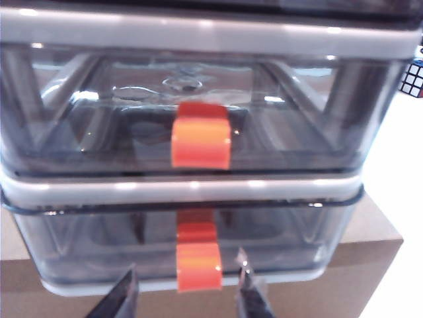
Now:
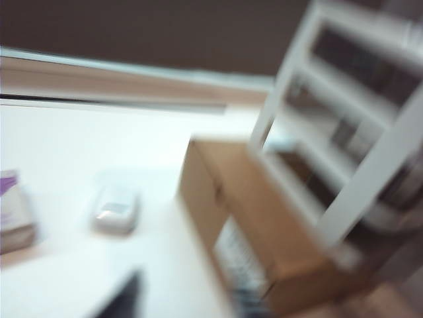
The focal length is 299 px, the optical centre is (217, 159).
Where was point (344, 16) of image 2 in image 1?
out of view
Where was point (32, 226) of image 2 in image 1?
out of view
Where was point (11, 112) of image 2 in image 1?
out of view
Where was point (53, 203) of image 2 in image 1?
out of view
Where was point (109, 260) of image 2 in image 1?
out of view
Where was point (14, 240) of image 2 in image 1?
out of view
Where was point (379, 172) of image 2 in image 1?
out of view
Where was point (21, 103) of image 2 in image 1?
out of view
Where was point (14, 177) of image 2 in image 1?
out of view
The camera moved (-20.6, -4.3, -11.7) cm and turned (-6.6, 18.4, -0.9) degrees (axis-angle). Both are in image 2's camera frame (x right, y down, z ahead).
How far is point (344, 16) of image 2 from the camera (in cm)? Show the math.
Same point in image 1: out of view, so can't triangulate
Estimated depth: about 22.1 cm
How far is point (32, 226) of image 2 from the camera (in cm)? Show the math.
Same point in image 1: out of view, so can't triangulate
Estimated depth: about 25.4 cm
